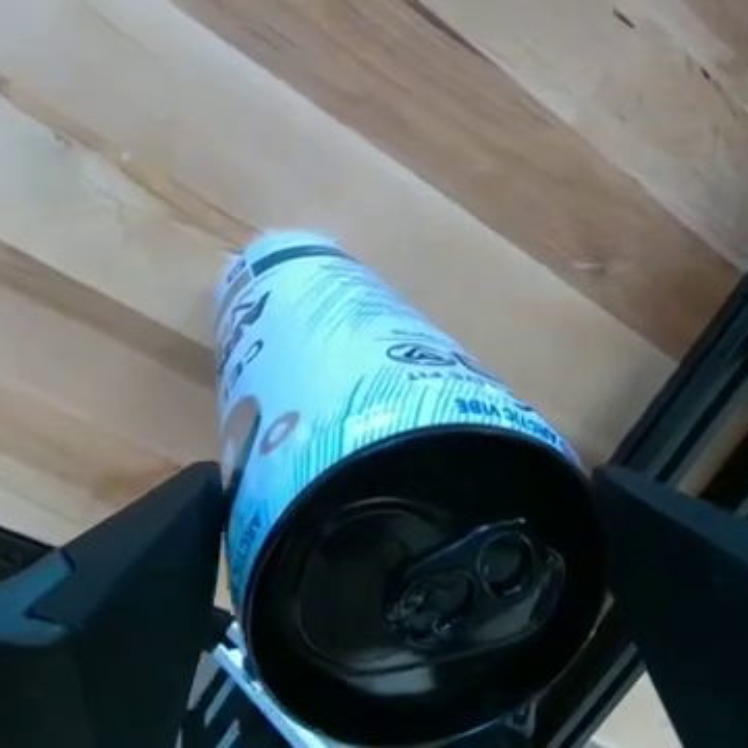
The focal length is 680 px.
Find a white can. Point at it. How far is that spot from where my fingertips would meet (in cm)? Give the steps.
Where the fingertips would meet: at (425, 490), depth ≈ 10.9 cm
White can: at (379, 489), depth ≈ 9.3 cm
Forward = object depth − fingertip depth = 9.3 − 10.9 = -1.6 cm
Right of the fingertips ≈ -0.8 cm
Down from the fingertips ≈ -0.3 cm
Total distance = √(forward² + right² + down²) = √((-1.6)² + (-0.8)² + (-0.3)²) = 1.8 cm
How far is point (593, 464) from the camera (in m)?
0.29
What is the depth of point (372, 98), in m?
0.22
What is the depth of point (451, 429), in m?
0.09
